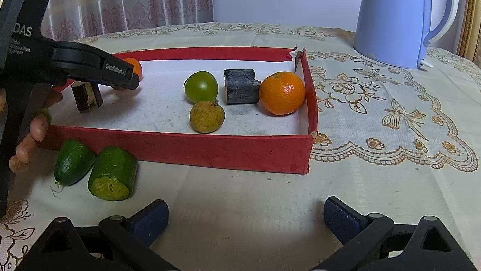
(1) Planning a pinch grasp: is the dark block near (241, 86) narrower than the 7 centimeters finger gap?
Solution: Yes
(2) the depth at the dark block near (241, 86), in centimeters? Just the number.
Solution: 24.3
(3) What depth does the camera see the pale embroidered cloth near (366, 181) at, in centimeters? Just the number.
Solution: 17.7
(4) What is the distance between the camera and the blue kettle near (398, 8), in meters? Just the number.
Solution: 0.343
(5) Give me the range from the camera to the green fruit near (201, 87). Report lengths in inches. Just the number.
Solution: 9.8
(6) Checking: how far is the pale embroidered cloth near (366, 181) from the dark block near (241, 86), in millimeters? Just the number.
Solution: 145
